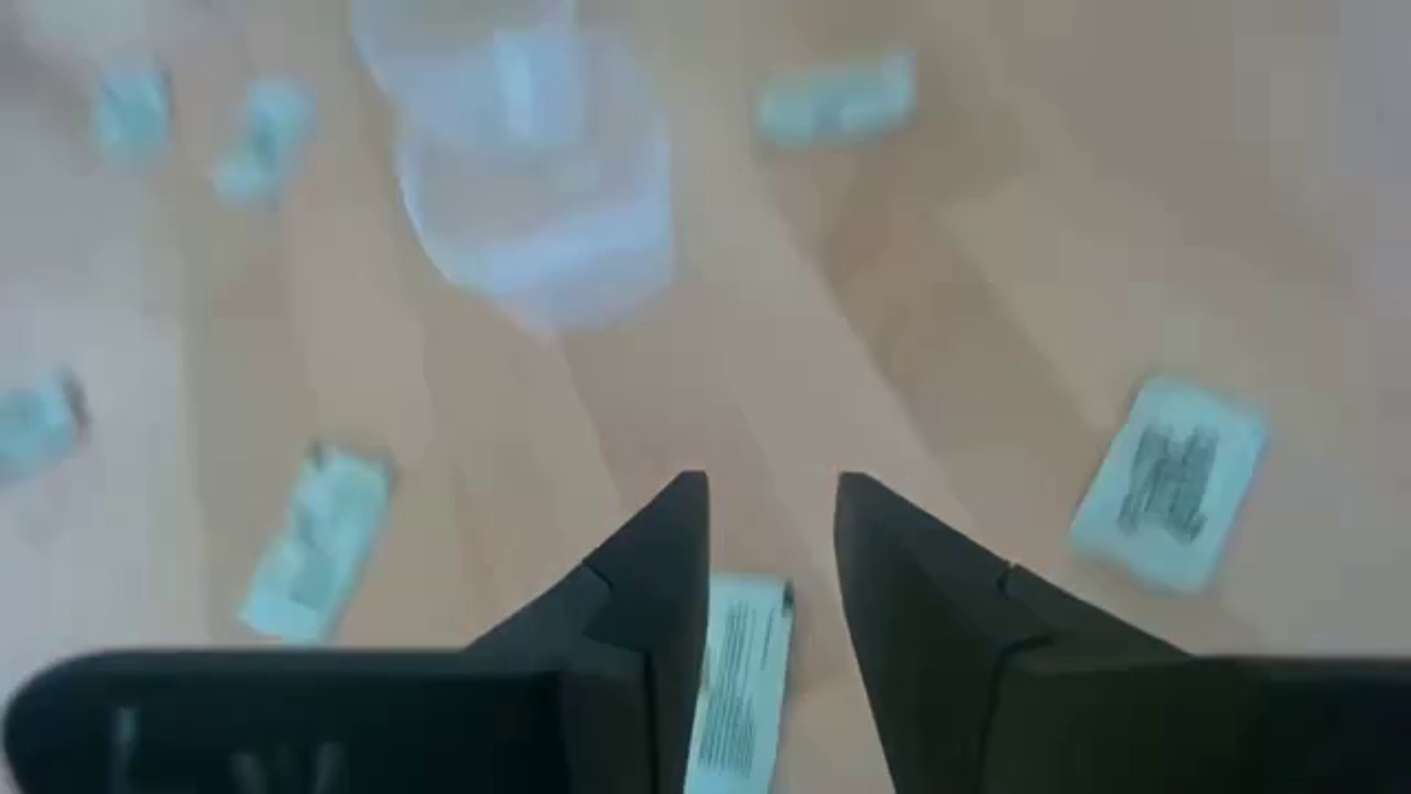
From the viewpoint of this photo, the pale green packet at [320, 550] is 23.2 centimetres away.
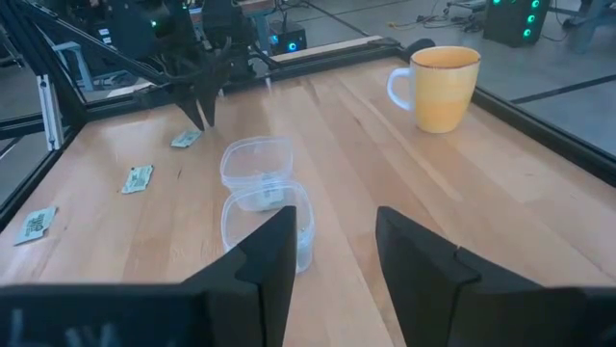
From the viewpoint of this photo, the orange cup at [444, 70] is 39.4 centimetres away.
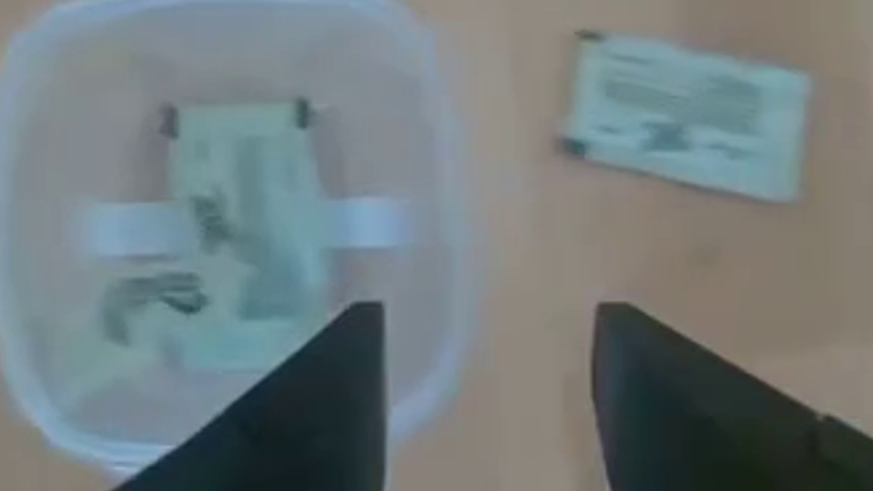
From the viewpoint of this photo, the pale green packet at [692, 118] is 22.6 centimetres away.
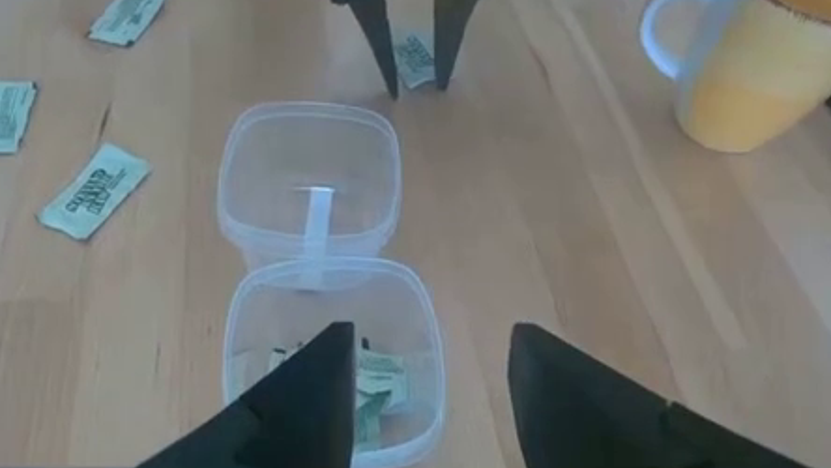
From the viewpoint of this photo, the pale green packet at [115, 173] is 35.2 centimetres away.
